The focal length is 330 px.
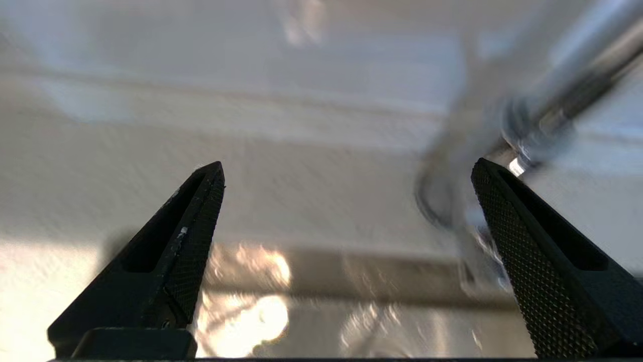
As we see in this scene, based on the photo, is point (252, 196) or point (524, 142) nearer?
point (524, 142)

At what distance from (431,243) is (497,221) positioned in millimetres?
159

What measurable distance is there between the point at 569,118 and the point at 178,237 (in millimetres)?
188

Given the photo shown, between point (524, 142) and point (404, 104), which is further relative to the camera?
point (404, 104)

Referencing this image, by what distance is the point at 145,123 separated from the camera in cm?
27.1

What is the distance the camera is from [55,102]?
0.849ft

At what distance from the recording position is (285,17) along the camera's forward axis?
0.202m

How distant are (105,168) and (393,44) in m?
0.231

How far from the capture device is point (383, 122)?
26.3 cm

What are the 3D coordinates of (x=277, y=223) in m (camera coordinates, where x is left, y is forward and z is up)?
(0.034, 0.247, -0.030)

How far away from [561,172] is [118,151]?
37.3 centimetres

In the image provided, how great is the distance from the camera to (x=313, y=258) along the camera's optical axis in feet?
0.788

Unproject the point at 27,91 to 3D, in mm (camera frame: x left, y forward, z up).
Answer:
(230, 251, 72)

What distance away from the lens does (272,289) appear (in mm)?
232

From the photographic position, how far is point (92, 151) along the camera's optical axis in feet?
0.837

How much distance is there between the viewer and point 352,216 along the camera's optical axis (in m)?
0.256

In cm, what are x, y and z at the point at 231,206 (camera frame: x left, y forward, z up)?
(7.0, 24.9, -1.7)

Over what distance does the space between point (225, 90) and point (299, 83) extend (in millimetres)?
57

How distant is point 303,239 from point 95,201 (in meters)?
0.156

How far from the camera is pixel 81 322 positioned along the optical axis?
0.203ft
